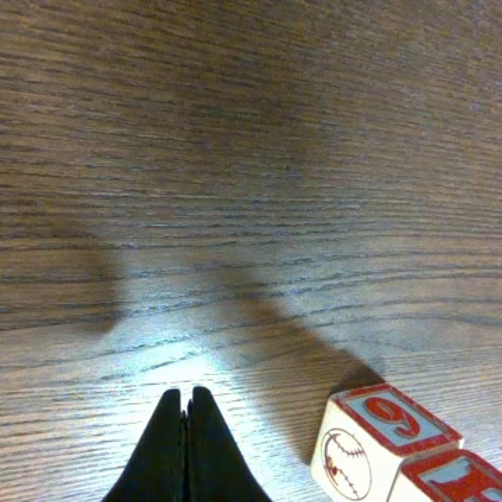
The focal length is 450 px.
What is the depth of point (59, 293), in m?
0.098
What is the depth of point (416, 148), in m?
0.130
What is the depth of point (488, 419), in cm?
20.3
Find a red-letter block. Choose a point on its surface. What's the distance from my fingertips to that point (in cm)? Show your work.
Where the fingertips would meet: at (186, 412), depth: about 9.5 cm
Red-letter block: at (382, 432), depth: about 13.4 cm
Forward = object depth - fingertip depth = 13.4 - 9.5 = 3.9 cm
Right of the fingertips: about 5.8 cm
Down from the fingertips: about 2.0 cm
Distance = sqrt(forward^2 + right^2 + down^2) = sqrt(3.9^2 + 5.8^2 + 2.0^2) = 7.3 cm
